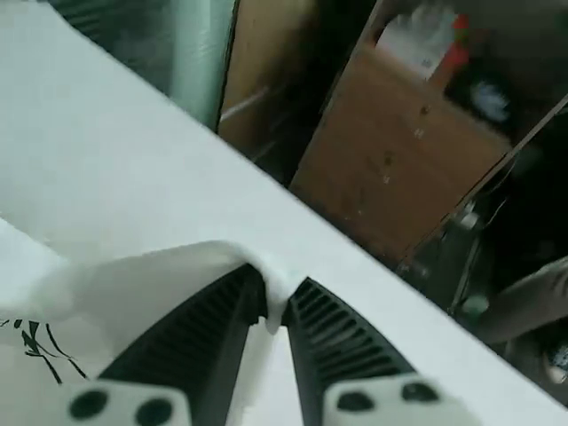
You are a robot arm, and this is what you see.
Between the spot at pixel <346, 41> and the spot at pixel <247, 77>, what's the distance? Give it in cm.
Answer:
74.3 cm.
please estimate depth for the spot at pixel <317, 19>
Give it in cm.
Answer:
203.6 cm.
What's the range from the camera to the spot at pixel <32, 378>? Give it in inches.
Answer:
13.0 in.
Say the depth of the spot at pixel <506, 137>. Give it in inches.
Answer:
45.8 in.
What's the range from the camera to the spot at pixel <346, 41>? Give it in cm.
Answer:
223.1 cm.
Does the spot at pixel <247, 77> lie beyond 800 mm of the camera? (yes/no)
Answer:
Yes.
